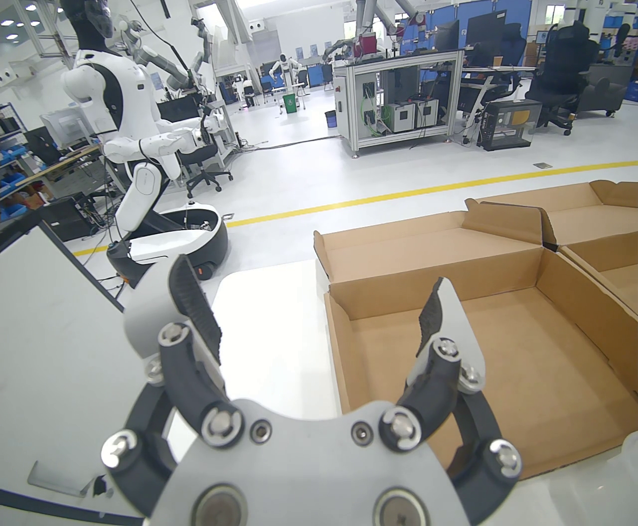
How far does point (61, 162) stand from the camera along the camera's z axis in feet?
8.33

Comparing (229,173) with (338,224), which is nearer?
(338,224)

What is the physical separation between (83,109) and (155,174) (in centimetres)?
39.2

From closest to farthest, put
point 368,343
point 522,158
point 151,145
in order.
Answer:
point 368,343 < point 151,145 < point 522,158

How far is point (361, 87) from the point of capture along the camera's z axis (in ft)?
7.88

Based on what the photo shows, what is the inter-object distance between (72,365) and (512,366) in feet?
2.19

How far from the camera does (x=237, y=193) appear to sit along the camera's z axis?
2.61 m

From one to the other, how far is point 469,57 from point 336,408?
3.38 metres

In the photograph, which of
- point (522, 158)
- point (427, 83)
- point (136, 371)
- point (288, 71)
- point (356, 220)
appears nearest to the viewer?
point (136, 371)

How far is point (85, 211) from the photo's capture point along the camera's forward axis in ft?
8.03

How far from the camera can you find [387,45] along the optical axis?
2.73 metres

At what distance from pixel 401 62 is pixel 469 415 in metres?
3.13

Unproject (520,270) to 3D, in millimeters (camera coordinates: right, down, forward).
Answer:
(299, 5, 327)

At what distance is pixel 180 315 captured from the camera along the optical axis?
0.08 meters

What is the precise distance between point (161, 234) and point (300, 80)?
6.26m

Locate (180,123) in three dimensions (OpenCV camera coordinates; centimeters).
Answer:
(-66.2, -72.4, 117.2)

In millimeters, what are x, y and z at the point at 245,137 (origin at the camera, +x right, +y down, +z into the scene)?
(-1230, -2446, 4468)

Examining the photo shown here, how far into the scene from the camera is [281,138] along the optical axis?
405.1cm

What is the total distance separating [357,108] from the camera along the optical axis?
2.50 meters

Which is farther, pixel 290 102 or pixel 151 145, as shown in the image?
pixel 290 102

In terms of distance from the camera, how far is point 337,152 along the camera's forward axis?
9.860 ft

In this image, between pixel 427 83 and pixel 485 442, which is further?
pixel 427 83

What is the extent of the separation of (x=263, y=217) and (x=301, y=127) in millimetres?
3122
